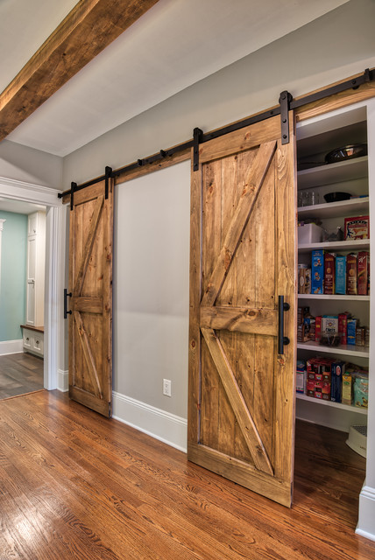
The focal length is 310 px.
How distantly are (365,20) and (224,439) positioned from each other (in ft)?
8.00

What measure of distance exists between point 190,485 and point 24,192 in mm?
3168

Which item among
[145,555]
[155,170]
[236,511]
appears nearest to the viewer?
[145,555]

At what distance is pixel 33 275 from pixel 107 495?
14.5 ft

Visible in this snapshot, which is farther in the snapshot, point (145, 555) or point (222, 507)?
point (222, 507)

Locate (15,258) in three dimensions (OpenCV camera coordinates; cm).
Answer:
(-304, -38, 553)

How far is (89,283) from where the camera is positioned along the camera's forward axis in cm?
318

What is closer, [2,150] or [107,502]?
[107,502]

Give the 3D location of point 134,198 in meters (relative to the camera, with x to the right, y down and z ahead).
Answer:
(-0.47, -0.72, 2.75)

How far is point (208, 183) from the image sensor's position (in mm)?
2125

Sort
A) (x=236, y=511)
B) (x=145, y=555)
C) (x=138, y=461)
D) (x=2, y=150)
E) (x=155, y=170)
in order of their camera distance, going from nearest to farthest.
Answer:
(x=145, y=555) < (x=236, y=511) < (x=138, y=461) < (x=155, y=170) < (x=2, y=150)

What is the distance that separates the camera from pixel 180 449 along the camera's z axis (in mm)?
2312

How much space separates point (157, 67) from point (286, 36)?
862 mm

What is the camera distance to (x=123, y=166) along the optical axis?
2.86 m

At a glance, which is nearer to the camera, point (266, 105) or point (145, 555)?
point (145, 555)

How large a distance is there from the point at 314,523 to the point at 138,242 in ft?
7.20

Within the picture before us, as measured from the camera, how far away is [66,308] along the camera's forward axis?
3.54m

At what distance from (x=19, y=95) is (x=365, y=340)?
312 centimetres

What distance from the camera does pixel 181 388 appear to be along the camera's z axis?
2.34 m

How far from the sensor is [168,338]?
2.44m

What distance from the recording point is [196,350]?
2145mm

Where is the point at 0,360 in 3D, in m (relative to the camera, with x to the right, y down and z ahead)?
(-2.97, 1.27, 4.97)

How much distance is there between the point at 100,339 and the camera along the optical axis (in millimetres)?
3014
